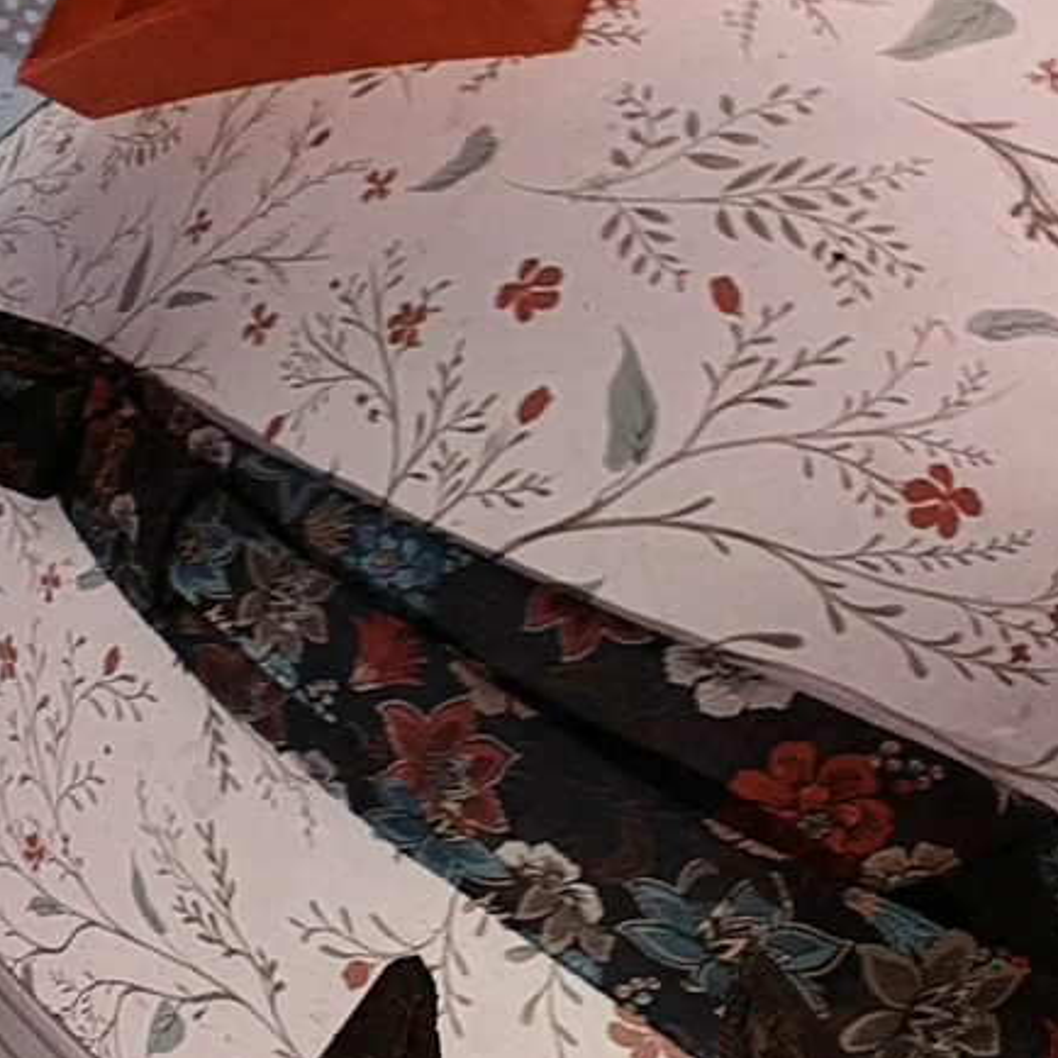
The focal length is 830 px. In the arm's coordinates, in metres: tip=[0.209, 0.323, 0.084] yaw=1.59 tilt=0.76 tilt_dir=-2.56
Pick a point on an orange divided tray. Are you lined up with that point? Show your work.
Orange divided tray: at (127, 42)
Where the gripper would land if lowered straight down: (713, 894)
Gap right in the picture ≈ -0.177 m
Gap up in the picture ≈ 0.262 m
Picture right, in the arm's axes = (cos(yaw), sin(yaw)) = (cos(1.59), sin(1.59)) = (-0.019, 1.000)
Picture up, in the arm's axes = (-sin(yaw), cos(yaw)) = (-1.000, -0.019)
Move = gap right × picture right + gap up × picture up = -0.177 × (-0.019, 1.000) + 0.262 × (-1.000, -0.019) = (-0.259, -0.182) m
Target = tip + move = (0.209, 0.323) + (-0.259, -0.182) = (-0.050, 0.141) m
Distance to move = √((-0.259)² + (-0.182)²) = 0.317 m
Lined up (within 0.02 m)? 0.317 ≥ 0.02, so no
